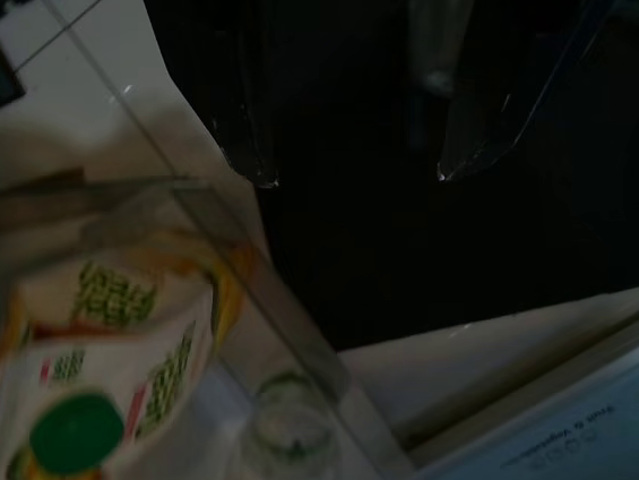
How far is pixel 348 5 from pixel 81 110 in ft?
1.366

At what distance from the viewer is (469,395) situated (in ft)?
2.400

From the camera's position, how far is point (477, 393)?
731 millimetres

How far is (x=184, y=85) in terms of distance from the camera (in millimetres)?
74

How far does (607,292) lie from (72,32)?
89.9cm

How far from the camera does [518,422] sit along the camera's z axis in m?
0.643

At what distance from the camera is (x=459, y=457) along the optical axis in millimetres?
651

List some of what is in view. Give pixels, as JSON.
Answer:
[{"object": "carton", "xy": [104, 377]}]

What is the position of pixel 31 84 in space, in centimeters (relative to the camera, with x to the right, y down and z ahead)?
(-42.6, -22.9, 65.4)

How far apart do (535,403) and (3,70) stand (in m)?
0.911

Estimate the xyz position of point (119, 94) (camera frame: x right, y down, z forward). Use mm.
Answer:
(-293, -213, 652)

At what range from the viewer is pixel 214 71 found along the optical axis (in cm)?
6.9

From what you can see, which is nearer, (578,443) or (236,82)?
(236,82)

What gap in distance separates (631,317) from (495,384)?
0.237m

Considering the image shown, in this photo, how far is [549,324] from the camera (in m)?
0.712

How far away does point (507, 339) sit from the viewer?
71.6 centimetres
